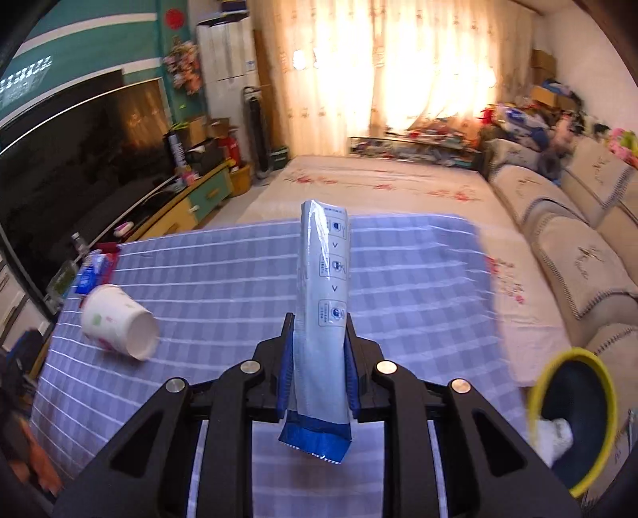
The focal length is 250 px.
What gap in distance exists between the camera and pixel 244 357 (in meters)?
0.21

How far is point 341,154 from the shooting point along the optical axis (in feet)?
7.75

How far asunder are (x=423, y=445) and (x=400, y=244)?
269mm

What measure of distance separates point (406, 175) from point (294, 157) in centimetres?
128.7

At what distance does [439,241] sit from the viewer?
29.0 centimetres

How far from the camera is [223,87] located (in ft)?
5.72

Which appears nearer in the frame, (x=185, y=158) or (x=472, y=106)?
(x=185, y=158)

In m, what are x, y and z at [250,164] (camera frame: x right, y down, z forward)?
(-0.641, -0.929, 2.185)

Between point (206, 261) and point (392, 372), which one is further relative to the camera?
point (206, 261)

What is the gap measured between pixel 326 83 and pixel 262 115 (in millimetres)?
769

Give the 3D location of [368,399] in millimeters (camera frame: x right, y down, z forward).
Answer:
(15, 42, 64)

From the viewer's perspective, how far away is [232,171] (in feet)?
6.55

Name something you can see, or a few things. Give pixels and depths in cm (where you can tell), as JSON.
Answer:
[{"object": "sofa", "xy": [570, 223]}, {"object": "yellow-rimmed bin", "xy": [574, 422]}, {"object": "long pale blue sachet wrapper", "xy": [324, 287], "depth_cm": 10.0}]

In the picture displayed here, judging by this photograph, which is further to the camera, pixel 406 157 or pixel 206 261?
pixel 406 157

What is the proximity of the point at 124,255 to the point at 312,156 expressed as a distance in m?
2.22

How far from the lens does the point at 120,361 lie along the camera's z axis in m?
0.20

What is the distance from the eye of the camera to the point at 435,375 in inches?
7.04

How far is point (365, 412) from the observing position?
62mm
